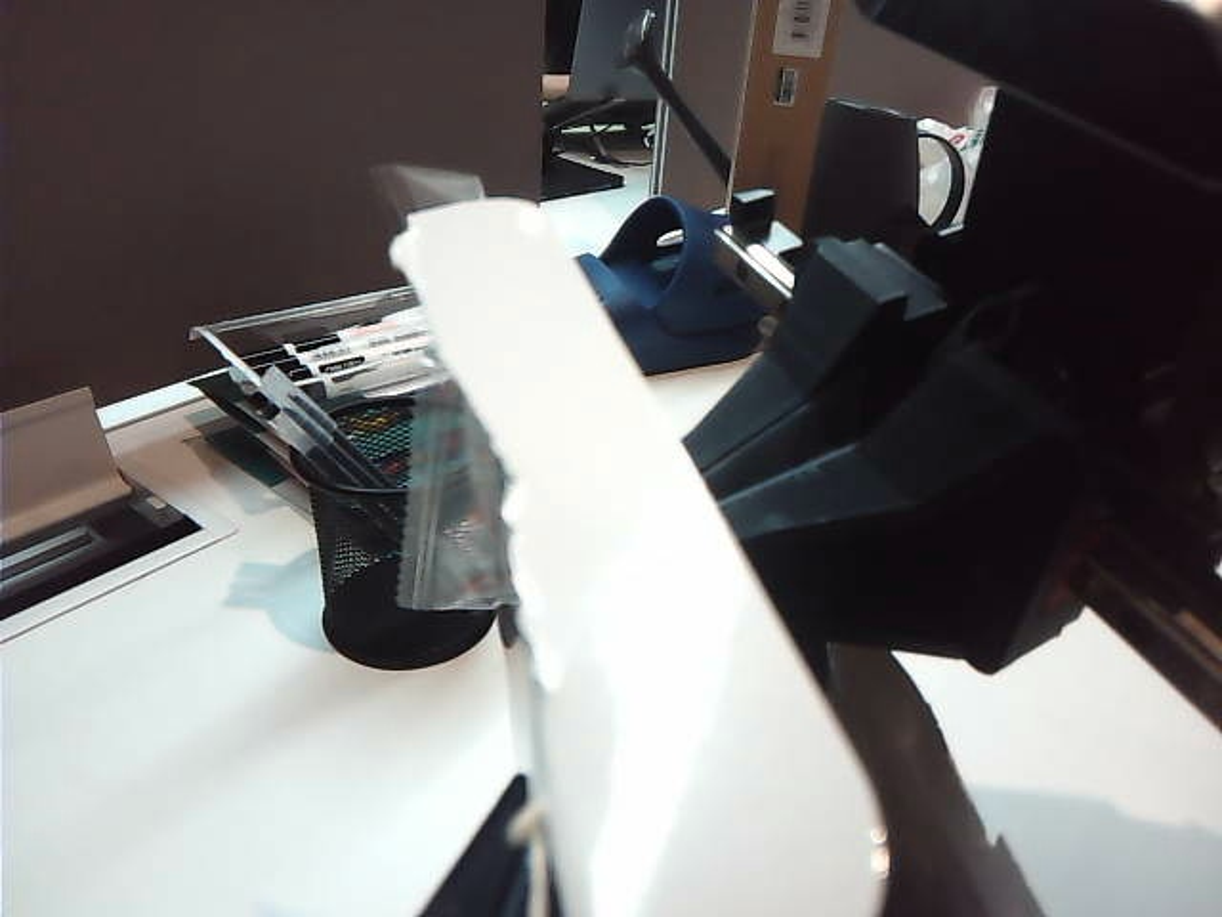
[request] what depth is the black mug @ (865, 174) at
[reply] I'd estimate 82 centimeters.
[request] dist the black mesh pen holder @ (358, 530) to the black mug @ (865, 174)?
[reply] About 64 centimeters.
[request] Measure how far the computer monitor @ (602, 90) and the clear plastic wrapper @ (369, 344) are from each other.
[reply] It's about 86 centimeters.
